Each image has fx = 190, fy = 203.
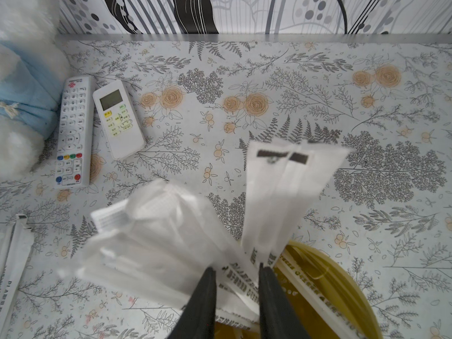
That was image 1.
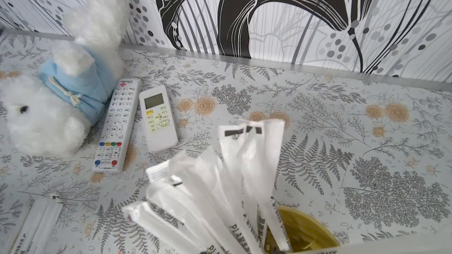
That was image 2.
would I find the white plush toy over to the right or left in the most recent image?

left

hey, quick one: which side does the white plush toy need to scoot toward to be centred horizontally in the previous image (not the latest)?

right

